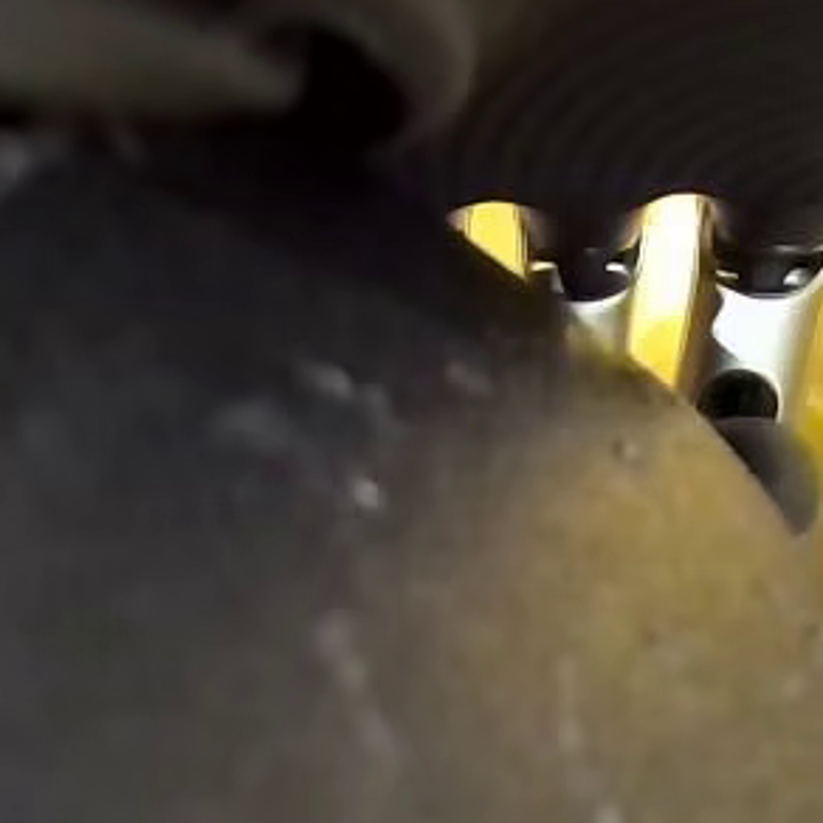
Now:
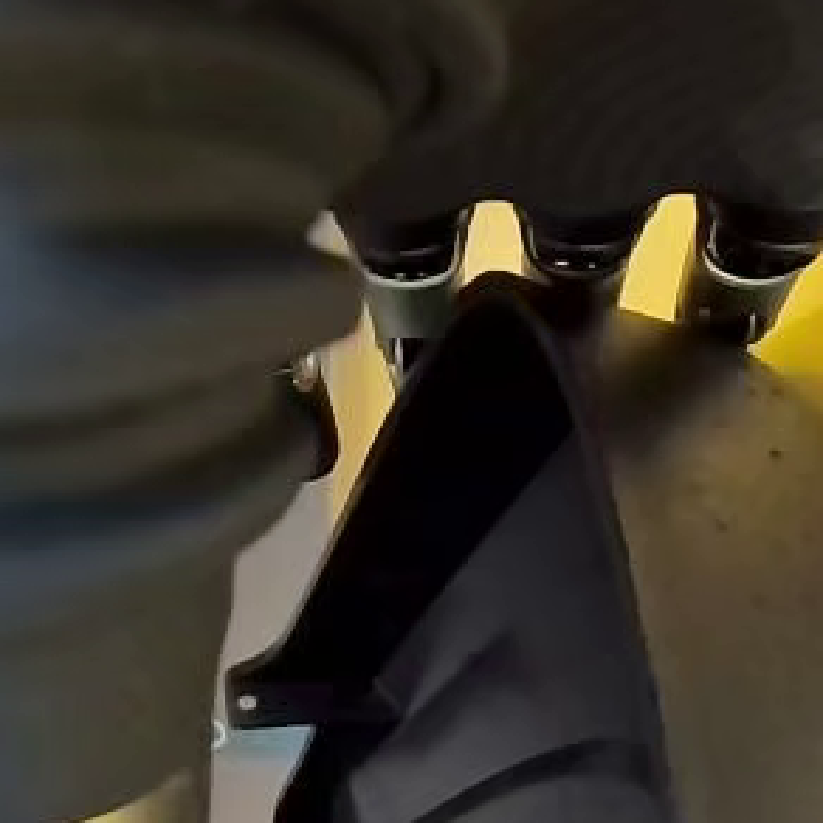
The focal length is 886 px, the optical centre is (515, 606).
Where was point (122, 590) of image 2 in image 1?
on the gripper
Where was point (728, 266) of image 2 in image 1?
on the gripper
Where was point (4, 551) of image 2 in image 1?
moved
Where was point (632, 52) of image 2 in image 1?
on the gripper
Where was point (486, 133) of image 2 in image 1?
on the gripper
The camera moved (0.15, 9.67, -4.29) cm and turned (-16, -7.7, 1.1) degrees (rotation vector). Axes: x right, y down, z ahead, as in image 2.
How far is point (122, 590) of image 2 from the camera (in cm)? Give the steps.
Match in image 1: it moves with the camera, so can't triangulate
Depth ≈ 5.6 cm
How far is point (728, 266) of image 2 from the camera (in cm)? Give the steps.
Match in image 1: it moves with the camera, so can't triangulate
Depth ≈ 11.4 cm
